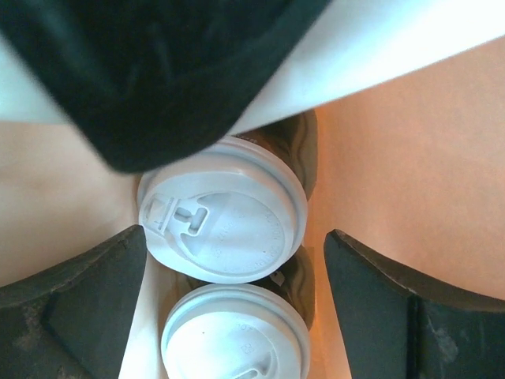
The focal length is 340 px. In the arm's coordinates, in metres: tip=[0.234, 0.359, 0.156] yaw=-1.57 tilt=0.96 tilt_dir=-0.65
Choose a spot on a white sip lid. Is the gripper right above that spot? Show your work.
White sip lid: at (234, 335)
Spot straight below the gripper: (234, 235)
Error right in the picture ≈ -0.006 m
Error up in the picture ≈ -0.041 m
Picture right, in the arm's axes = (cos(yaw), sin(yaw)) = (cos(-1.57), sin(-1.57)) = (0.001, -1.000)
Picture up, in the arm's axes = (-sin(yaw), cos(yaw)) = (1.000, 0.001)
Move = error right * picture right + error up * picture up = -0.006 * (0.001, -1.000) + (-0.041) * (1.000, 0.001) = (-0.041, 0.006) m
Target = tip + move = (0.234, 0.359) + (-0.041, 0.006) = (0.193, 0.365) m
Distance to move = sqrt((-0.041)^2 + 0.006^2) = 0.041 m
Lined up (within 0.02 m)? 0.041 >= 0.02, so no
